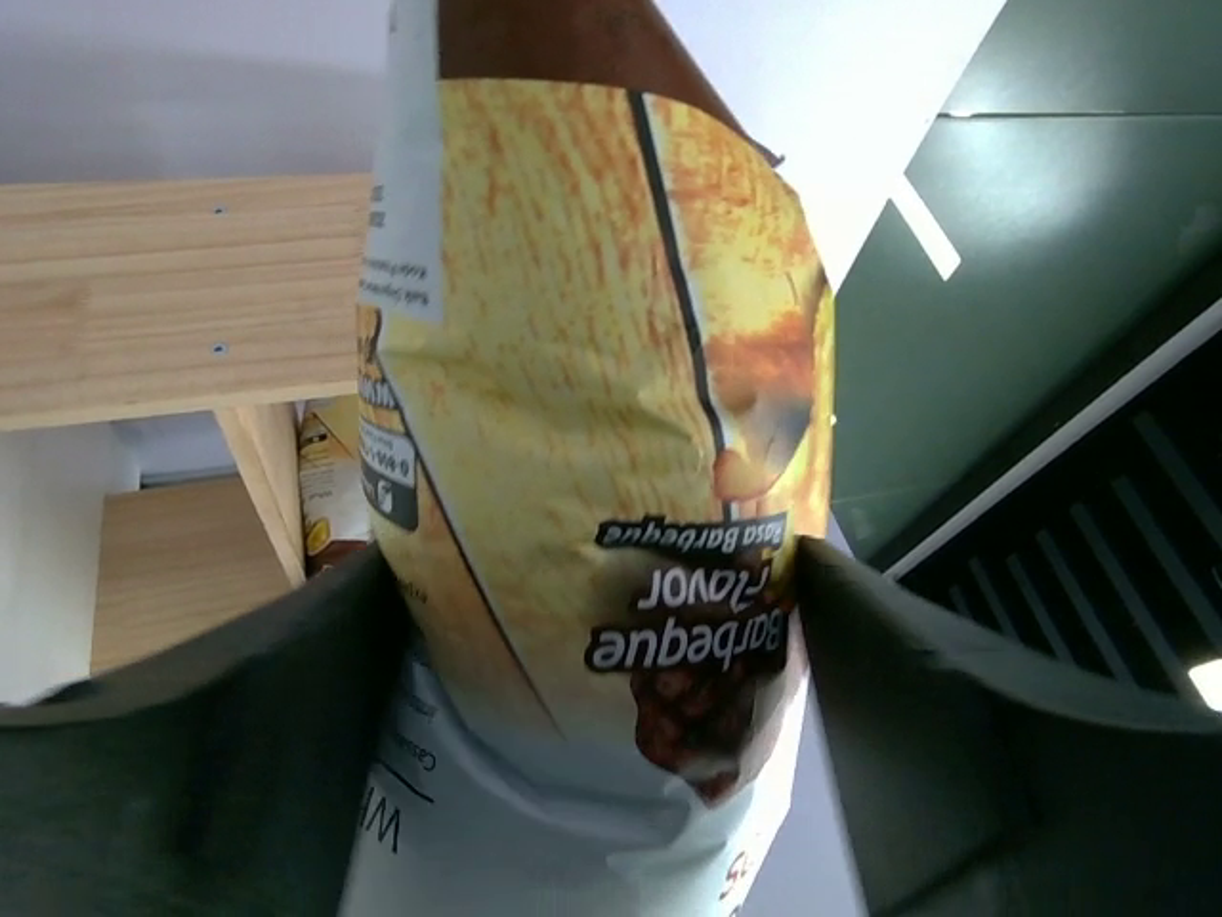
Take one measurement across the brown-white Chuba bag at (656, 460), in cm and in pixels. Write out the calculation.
Actual size ≈ 7.8 cm
Opposite edges: (362, 454), (827, 464)
Size in pixels = √((827 − 362)² + (464 − 454)²) = 465 px
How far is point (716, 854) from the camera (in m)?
0.129
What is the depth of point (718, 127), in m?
0.103
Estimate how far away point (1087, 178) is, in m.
1.193
